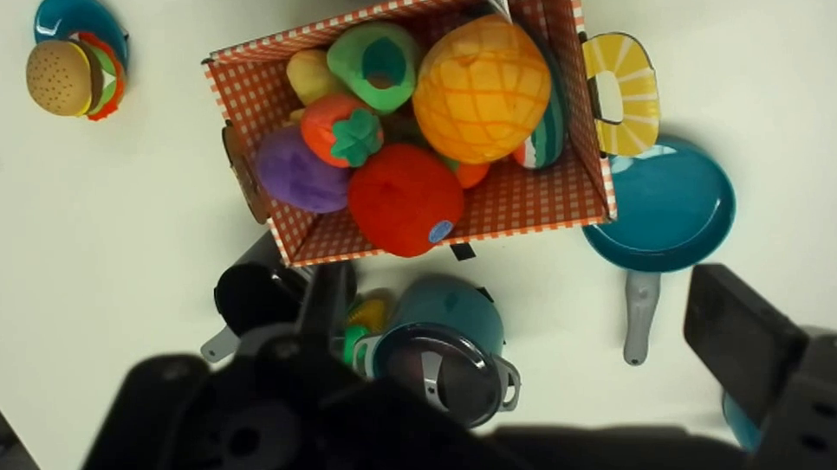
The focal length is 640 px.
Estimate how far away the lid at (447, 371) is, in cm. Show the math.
Physical span: about 11.1 cm
Opposite edges: (387, 335), (500, 402)
Span in the image = sqrt((500 - 387)^2 + (402 - 335)^2) = 131 px
Depth = focal length * physical span / span in the image = 640 * 11.1 / 131 = 54.2 cm
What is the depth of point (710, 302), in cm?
14.7
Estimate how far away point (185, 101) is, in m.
0.60
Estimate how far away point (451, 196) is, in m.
0.44
